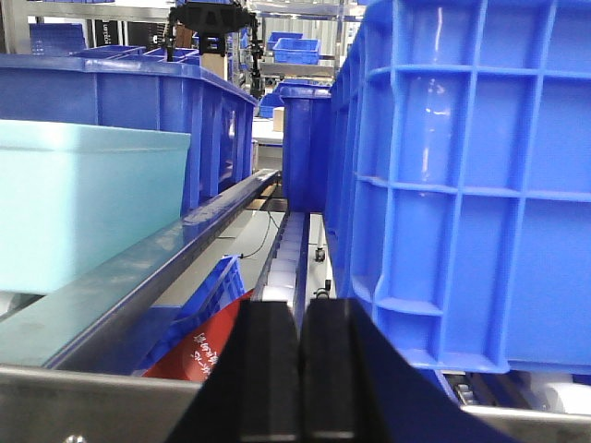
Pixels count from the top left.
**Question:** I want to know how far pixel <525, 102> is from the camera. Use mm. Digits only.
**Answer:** 203

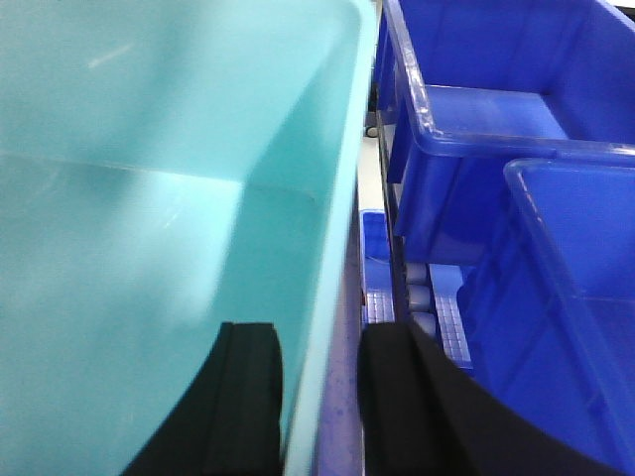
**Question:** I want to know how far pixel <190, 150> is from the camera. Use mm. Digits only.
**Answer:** 244

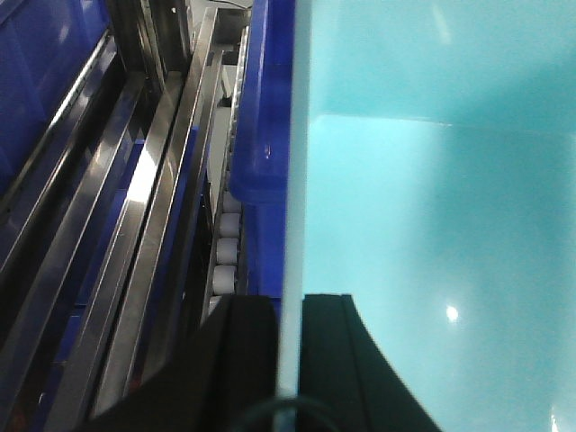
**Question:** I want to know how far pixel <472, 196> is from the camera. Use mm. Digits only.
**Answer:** 214

